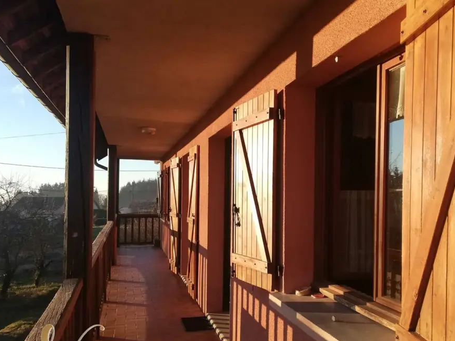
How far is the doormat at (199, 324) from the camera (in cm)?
485.9
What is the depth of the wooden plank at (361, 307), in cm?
208.4
